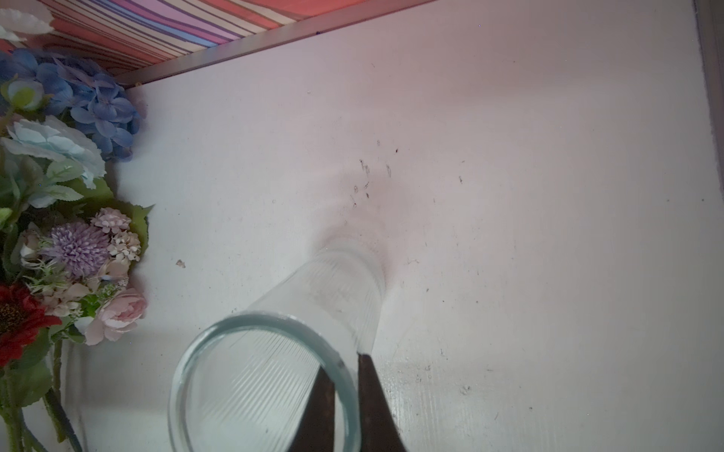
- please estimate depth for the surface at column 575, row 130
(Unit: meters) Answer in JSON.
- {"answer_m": 0.237}
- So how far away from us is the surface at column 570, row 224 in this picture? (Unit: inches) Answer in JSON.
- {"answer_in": 9.3}
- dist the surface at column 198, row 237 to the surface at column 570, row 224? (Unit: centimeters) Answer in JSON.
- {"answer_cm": 41.2}
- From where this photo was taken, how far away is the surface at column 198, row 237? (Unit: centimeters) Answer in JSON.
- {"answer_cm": 32.9}
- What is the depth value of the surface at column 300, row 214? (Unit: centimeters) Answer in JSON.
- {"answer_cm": 29.8}
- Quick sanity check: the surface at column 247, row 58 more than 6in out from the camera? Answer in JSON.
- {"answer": true}
